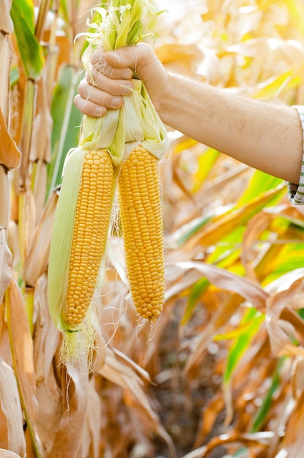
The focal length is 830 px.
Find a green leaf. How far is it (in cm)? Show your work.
Position in the image: (64, 123)
Edges: (47, 193), (71, 66)
Size in pixels = √((71 - 47)² + (193 - 66)²) = 129 px
Real size ≈ 19.3 cm
Depth = focal length × real size / size in pixels = 830 × 19.3 / 129 = 124.2 cm
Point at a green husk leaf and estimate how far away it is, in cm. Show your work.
Position in the image: (63, 234)
Edges: (53, 320), (75, 149)
Size in pixels = √((75 - 53)² + (320 - 149)²) = 172 px
Real size ≈ 18.0 cm
Depth = focal length × real size / size in pixels = 830 × 18.0 / 172 = 86.9 cm
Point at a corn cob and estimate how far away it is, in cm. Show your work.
Position in the image: (81, 237)
Edges: (64, 329), (94, 151)
Size in pixels = √((94 - 64)² + (329 - 151)²) = 181 px
Real size ≈ 18.8 cm
Depth = focal length × real size / size in pixels = 830 × 18.8 / 181 = 86.2 cm
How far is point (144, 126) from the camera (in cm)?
89.6
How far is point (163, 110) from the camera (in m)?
1.04
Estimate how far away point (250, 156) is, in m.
1.08
